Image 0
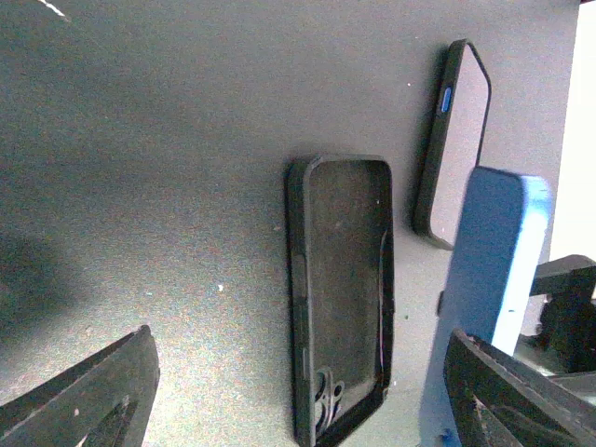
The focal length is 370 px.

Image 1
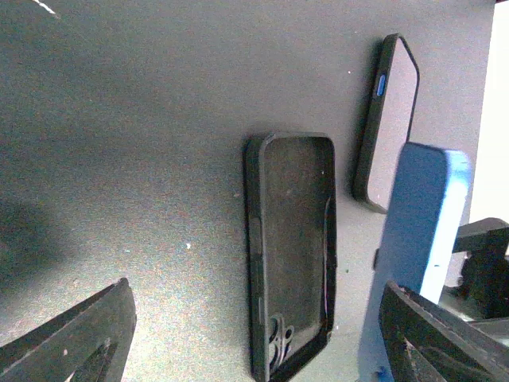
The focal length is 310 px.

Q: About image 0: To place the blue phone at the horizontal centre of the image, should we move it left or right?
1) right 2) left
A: 2)
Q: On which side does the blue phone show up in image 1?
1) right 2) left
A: 1)
